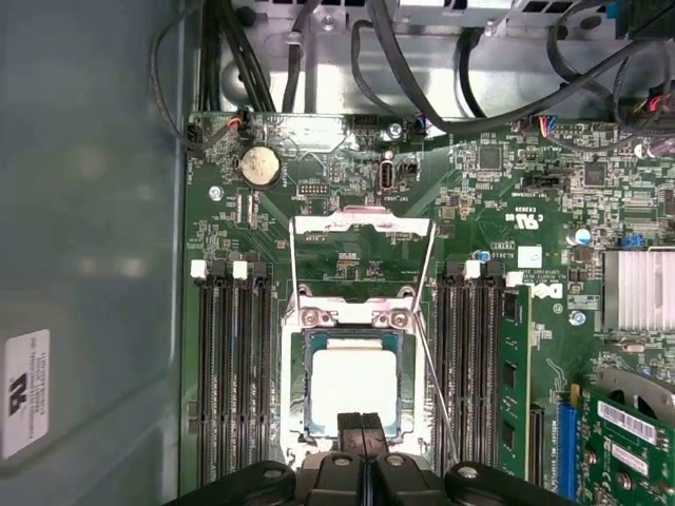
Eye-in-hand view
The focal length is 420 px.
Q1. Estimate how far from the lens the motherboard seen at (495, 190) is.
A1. The image puts the motherboard seen at (495, 190) at a depth of 224 mm.

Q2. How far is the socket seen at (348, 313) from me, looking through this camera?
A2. The depth of the socket seen at (348, 313) is 216 mm.

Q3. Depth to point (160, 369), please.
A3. The z-distance from the camera to point (160, 369) is 200 mm.

